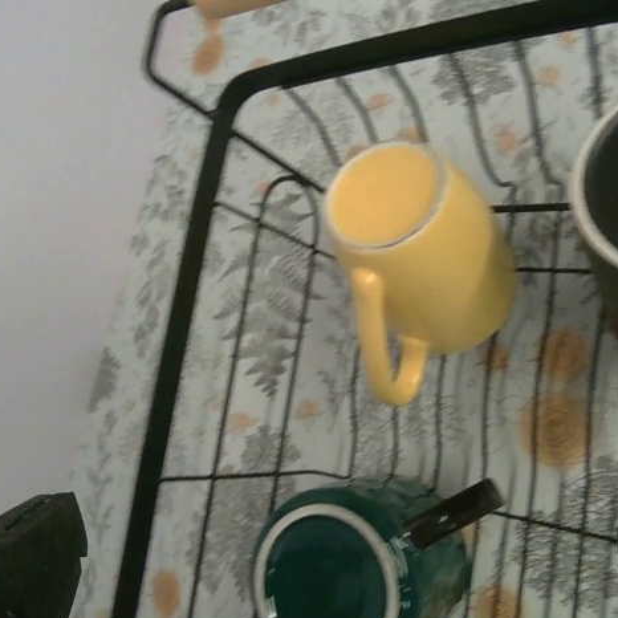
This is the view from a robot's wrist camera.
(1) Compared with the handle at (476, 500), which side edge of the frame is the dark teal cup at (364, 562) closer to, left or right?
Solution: left
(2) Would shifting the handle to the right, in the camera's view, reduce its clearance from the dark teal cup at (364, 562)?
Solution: no
